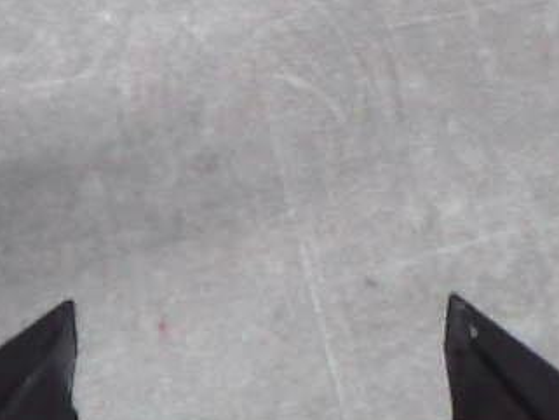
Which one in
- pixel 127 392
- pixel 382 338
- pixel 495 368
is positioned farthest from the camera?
pixel 382 338

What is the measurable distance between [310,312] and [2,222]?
100mm

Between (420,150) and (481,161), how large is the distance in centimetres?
2.3

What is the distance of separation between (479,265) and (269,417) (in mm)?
88

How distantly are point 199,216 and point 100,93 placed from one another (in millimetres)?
51

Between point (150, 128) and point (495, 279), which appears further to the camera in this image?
point (495, 279)

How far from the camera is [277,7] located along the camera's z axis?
0.27 metres

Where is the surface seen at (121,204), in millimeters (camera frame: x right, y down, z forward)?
(-50, -2, 248)

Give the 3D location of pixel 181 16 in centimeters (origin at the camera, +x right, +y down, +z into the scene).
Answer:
(-3.3, -6.5, 26.1)

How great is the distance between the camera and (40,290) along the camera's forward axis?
9.42 inches

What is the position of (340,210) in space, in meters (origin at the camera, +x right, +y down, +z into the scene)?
(0.020, 0.000, 0.267)

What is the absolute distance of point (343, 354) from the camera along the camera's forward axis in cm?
26.1

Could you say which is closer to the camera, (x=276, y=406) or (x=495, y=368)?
(x=495, y=368)

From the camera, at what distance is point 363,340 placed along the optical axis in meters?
0.26

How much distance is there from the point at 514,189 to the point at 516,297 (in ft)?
0.12

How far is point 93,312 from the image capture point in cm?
24.3

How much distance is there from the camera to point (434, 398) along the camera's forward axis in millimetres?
267

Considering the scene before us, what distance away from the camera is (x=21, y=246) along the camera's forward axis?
0.24 m

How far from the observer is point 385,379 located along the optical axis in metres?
0.26

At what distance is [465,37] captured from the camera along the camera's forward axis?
11.31 inches

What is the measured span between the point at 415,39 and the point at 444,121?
0.103ft

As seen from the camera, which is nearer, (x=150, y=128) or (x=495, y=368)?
(x=495, y=368)

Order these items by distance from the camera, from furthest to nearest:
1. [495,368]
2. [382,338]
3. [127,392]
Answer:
[382,338] → [127,392] → [495,368]
